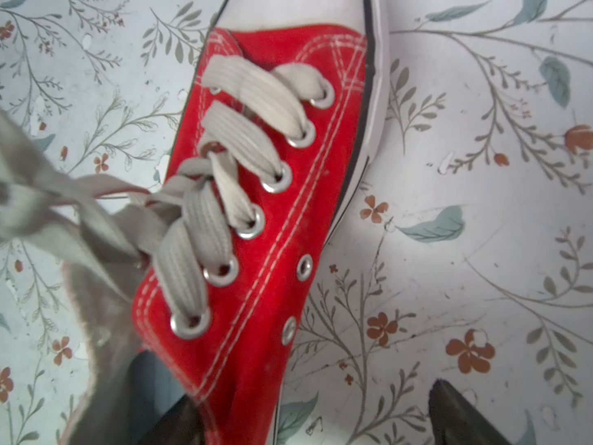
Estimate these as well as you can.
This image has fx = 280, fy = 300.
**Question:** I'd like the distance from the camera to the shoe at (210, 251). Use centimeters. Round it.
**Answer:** 8cm

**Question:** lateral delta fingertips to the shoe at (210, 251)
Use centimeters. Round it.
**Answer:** 3cm left

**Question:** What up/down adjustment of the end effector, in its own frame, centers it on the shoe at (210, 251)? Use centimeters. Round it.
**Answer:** 5cm up

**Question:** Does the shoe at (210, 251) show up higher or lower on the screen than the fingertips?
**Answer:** higher

